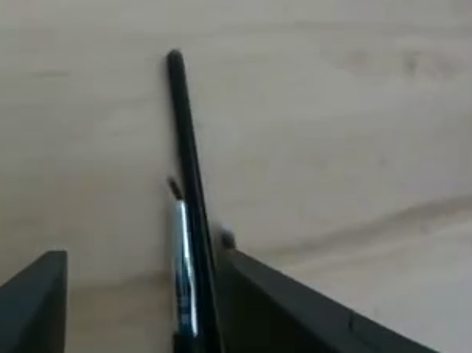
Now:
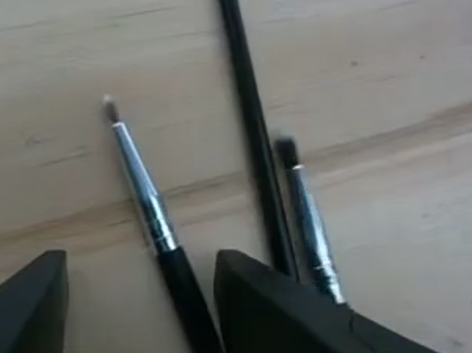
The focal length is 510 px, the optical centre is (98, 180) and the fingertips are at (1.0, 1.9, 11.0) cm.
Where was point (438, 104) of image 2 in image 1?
[383, 206]
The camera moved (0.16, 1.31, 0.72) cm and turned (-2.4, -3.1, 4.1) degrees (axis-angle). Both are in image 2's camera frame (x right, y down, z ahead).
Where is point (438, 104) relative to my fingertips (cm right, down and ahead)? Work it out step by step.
Same point in image 1: (383, 206)
Lens distortion: small
Without the rotation = (383, 206) rotated by (2.4, 3.1, -4.1) degrees = (421, 163)
Disparity in y = 163 − 104 = 59 px
Pixels from centre = 163 − 180 = -17 px
Depth = (focal length × move down − pixels from centre × move ahead) / disparity = (510 × 1.31 − (-17) × 0.72) / 59 = (668.1 − (-12.24)) / 59 = 680.34 / 59 = 11.5 cm
Right of the camera = (x − centre x) × depth / focal length = (438 − 98) × 11.5 / 510 = 7.7 cm
Down from the camera = (y − centre y) × depth / focal length = (104 − 180) × 11.5 / 510 = -1.7 cm
Offset = (right, down, depth) − fingertips = (7.7, -1.7, 11.5) − (1.0, 1.9, 11.0) = (6.7, -3.6, 0.5) cm
Between the fingers? no
